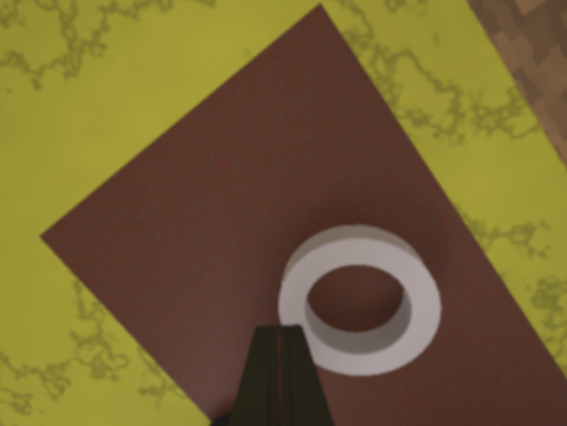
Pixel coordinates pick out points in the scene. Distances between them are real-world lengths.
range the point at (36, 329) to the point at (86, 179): 16.6 centimetres
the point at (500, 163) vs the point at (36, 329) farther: the point at (36, 329)
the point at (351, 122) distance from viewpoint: 22.2 centimetres
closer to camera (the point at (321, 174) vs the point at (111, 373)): the point at (321, 174)
